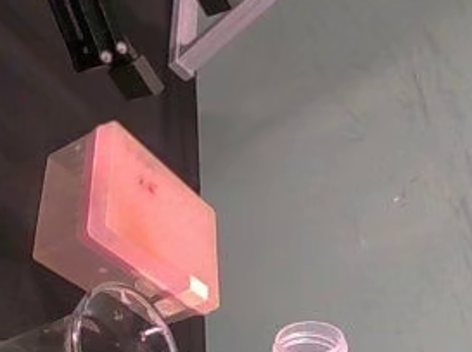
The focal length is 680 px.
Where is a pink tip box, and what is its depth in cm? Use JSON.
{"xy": [121, 220], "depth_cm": 38.4}
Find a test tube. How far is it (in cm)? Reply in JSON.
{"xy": [310, 349], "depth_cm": 15.1}
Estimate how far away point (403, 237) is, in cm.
88.6
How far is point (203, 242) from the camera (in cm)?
45.6
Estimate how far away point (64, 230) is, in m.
0.38
